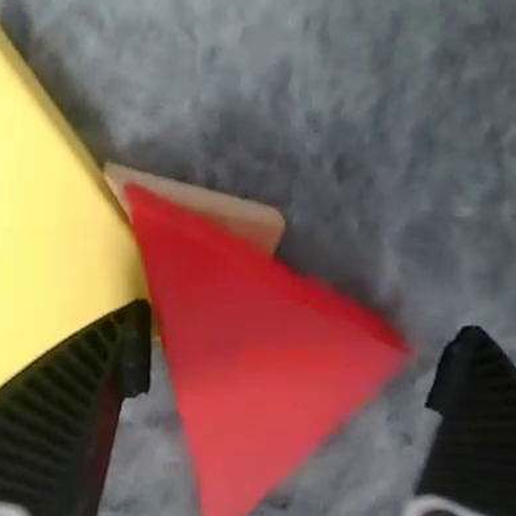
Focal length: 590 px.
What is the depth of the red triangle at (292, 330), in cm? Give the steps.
Real size ≈ 4.4 cm
Opposite edges: (167, 361), (371, 311)
Apparent size = √((371 - 167)² + (361 - 311)²) = 210 px
Depth = focal length · real size / apparent size = 590 · 4.4 / 210 = 12.4 cm
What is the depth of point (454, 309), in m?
0.13
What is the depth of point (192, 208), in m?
0.11
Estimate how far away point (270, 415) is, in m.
0.12
